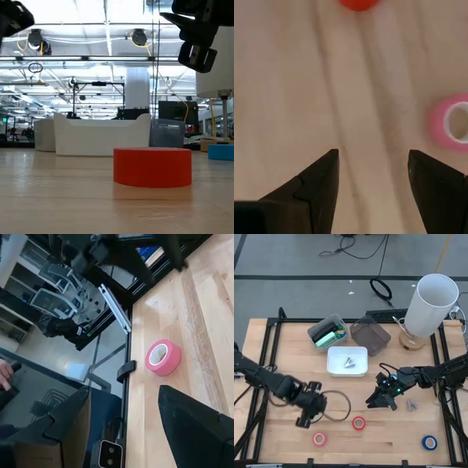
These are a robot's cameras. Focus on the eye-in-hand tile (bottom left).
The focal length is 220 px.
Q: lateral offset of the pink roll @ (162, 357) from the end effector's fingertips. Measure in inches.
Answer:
3.7 in right
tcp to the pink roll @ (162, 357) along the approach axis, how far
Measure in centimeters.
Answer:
26.3 cm
